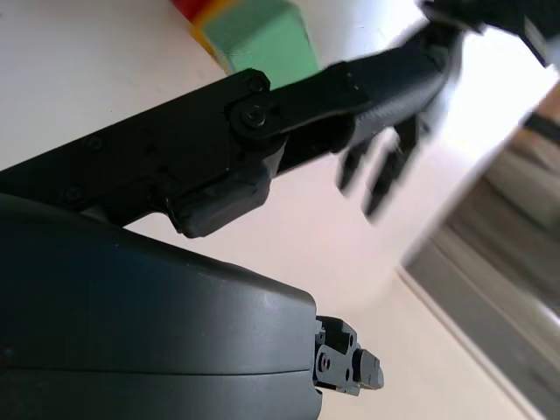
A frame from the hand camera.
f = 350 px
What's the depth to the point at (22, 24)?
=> 239 millimeters
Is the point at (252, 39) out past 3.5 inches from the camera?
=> yes
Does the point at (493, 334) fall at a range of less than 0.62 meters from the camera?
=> no
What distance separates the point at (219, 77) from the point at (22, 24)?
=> 147 millimeters
